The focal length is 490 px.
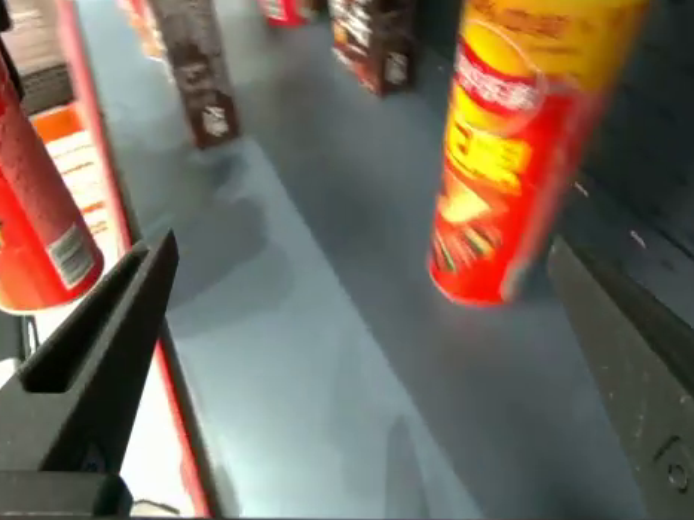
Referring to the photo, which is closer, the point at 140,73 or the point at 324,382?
the point at 324,382

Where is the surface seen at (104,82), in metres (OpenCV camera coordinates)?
(-0.269, -0.197, 0.531)

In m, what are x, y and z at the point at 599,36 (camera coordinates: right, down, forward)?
(0.097, -0.086, 0.189)

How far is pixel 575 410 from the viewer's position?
0.297 metres

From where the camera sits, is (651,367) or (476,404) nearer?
(651,367)

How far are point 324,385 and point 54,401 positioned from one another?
0.821 ft

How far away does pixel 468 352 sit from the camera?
12.74 inches

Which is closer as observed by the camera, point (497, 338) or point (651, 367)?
point (651, 367)

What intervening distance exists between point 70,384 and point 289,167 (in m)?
0.376

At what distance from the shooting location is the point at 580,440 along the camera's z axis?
0.941ft

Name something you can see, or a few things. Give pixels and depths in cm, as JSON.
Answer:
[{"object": "standing can", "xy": [511, 144], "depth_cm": 23.3}]

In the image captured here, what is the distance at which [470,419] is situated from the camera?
297 mm

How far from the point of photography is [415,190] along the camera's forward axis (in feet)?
1.373

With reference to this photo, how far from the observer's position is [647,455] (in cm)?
8.7

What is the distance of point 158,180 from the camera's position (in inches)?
17.02

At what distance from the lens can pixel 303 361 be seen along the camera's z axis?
324 mm

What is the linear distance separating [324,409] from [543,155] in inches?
7.57

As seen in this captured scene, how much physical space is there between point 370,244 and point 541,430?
0.176m
